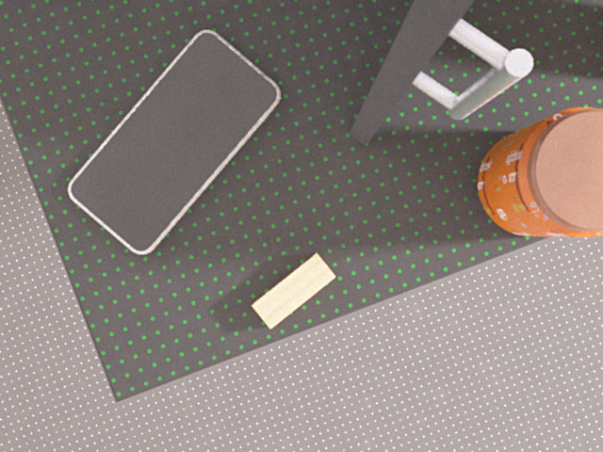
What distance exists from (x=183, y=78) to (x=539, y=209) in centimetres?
26.5

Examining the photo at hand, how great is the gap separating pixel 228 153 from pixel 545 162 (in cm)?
23.2

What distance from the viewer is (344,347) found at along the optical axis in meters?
1.573

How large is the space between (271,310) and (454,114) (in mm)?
207

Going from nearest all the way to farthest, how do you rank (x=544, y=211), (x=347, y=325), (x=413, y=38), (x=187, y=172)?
1. (x=413, y=38)
2. (x=544, y=211)
3. (x=187, y=172)
4. (x=347, y=325)

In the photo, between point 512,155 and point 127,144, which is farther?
point 127,144

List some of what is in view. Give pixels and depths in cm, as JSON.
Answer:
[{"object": "phone", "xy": [174, 142], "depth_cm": 67.0}]

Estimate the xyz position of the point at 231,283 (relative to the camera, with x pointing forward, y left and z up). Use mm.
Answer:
(677, 49, -40)

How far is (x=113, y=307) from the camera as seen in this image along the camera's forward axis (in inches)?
26.66

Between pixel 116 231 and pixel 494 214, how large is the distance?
0.256m

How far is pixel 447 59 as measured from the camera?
26.69 inches

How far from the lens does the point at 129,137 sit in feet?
2.197

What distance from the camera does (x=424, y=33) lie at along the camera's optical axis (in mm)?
309

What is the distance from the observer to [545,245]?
1.574 metres

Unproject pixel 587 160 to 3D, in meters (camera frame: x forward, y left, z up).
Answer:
(0.525, -0.154, 0.035)

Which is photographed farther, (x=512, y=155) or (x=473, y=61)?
(x=473, y=61)

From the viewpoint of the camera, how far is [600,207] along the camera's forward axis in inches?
20.67

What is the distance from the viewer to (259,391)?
1.573 meters
